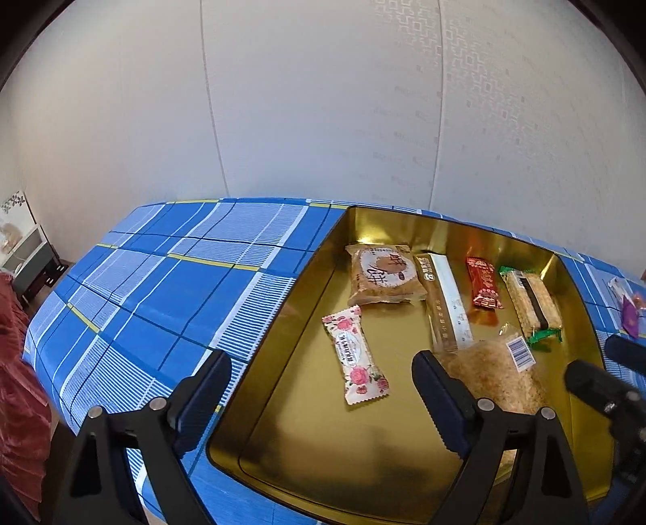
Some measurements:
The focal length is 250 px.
Input: How far is the spot at (451, 276) from where the picture was taken, in centimeters?
Output: 23.5 centimeters
Input: From this vantage point, how far off is the spot at (311, 95), in centimeters?
Output: 30.1 centimeters
Input: Given the spot at (392, 427) and the spot at (185, 100), return the one farther from the camera.
Output: The spot at (185, 100)
Input: the spot at (443, 399) vs the spot at (251, 194), which is further away
Output: The spot at (251, 194)
Input: So how far away from us is the spot at (419, 218) in this picture, in centimeters?
Output: 25.3 centimeters
Input: what is distance between the spot at (443, 399) and the spot at (311, 95)
In centimeters, please.
Output: 40.3 centimeters
Input: Next, the distance between the spot at (185, 100) and the spot at (451, 276). In centimeters, please.
Output: 53.3 centimeters
